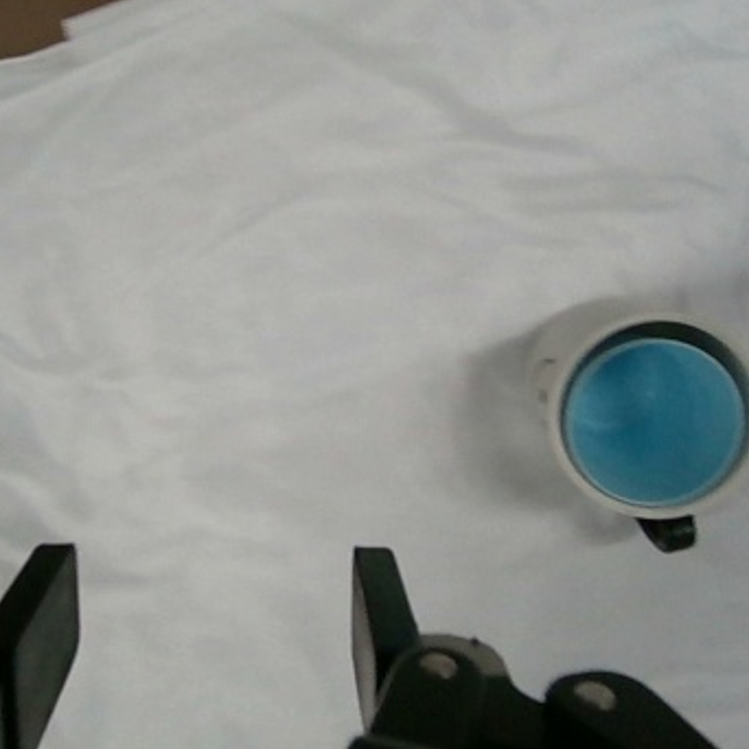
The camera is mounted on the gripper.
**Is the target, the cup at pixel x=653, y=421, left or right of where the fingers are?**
right

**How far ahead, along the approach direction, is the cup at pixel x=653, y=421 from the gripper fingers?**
about 258 millimeters

